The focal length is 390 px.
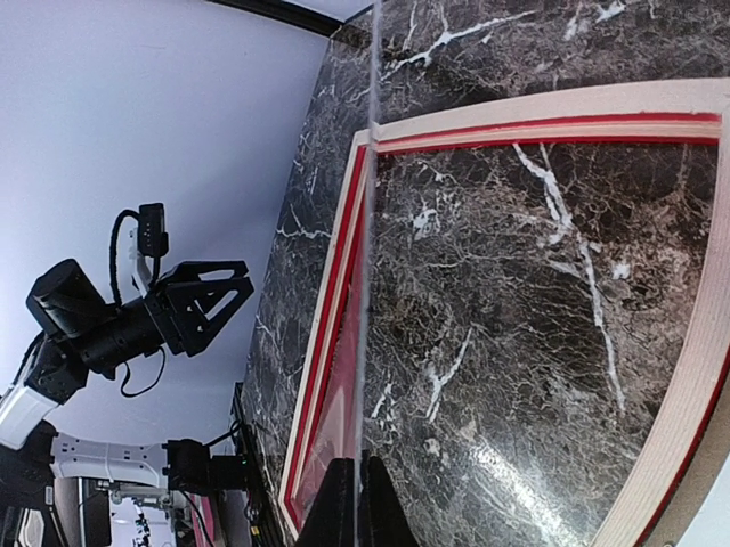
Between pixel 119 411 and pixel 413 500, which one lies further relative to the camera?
pixel 119 411

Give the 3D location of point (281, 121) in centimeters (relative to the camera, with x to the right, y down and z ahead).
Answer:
(-12.8, -26.7, 63.7)

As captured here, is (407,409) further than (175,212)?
No

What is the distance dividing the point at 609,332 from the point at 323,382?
290mm

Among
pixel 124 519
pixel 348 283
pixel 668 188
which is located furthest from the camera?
pixel 124 519

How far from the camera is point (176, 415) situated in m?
0.728

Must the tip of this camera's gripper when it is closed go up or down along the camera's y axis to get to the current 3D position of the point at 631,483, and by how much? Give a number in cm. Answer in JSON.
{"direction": "down", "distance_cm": 3.4}

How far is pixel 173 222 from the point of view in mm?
624

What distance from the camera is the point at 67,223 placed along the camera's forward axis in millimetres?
544

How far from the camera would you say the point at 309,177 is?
1.746ft

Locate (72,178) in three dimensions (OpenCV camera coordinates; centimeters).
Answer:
(-47.3, -16.2, 52.4)

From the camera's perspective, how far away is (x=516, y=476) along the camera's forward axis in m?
0.174

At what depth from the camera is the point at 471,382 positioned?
21.7 centimetres

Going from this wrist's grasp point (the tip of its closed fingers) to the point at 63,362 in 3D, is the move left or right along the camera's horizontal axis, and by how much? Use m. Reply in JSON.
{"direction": "left", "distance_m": 0.306}

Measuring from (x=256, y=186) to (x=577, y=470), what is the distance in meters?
0.634

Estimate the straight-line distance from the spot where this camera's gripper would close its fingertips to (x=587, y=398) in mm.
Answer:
119

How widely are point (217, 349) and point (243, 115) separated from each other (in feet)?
1.428

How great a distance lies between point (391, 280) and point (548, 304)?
148 mm

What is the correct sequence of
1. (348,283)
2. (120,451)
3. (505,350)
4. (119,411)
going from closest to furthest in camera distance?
1. (505,350)
2. (348,283)
3. (120,451)
4. (119,411)

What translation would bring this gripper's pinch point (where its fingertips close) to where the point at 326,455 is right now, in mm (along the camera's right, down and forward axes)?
(-28, 130, 271)

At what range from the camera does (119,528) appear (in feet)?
9.185

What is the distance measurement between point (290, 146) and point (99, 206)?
35.2 centimetres

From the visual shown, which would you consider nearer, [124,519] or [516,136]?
[516,136]

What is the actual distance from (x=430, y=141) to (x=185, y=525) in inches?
160.20

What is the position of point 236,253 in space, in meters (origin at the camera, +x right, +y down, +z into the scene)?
(-0.213, -0.038, 0.685)

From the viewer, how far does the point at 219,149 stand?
614 mm

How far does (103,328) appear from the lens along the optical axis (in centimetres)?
34.2
